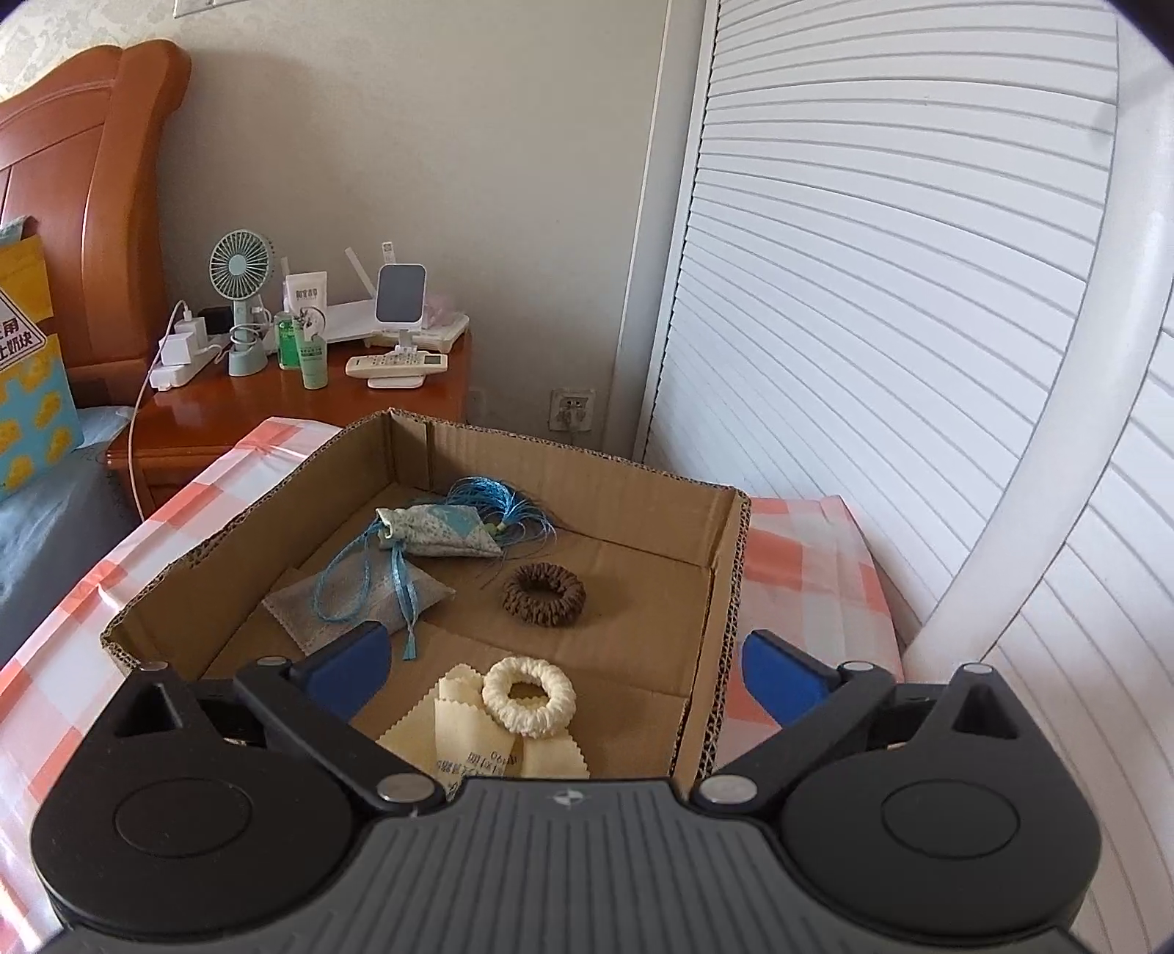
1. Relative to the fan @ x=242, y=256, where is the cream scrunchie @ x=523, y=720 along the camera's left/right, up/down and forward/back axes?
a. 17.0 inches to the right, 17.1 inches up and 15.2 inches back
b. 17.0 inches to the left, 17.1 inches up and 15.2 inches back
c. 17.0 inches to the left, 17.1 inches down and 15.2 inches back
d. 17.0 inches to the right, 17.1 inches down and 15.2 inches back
d
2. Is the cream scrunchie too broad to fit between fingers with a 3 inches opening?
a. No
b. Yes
a
